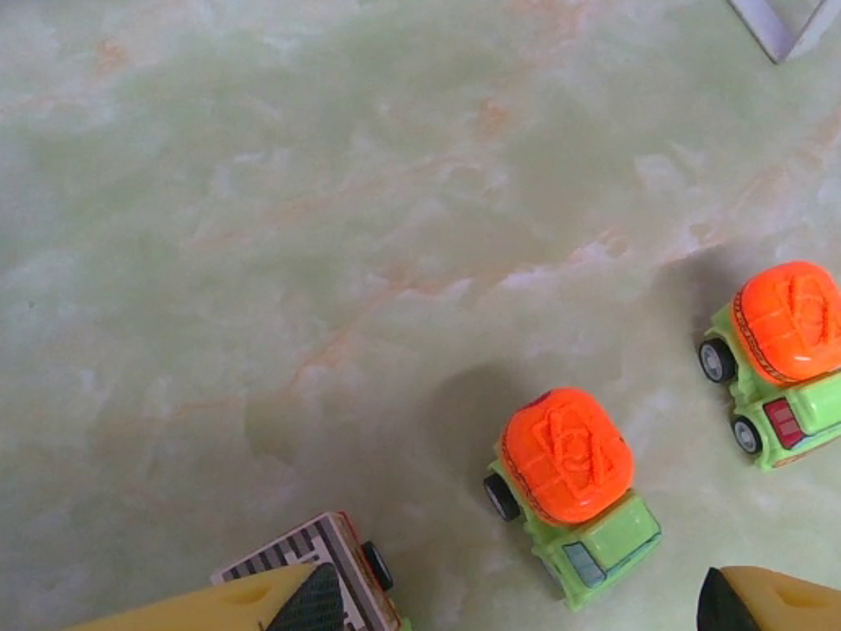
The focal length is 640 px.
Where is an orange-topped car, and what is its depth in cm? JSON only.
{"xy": [564, 467], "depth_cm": 14.2}
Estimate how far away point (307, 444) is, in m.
0.17
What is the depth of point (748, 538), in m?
0.18
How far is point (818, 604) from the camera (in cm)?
7.6
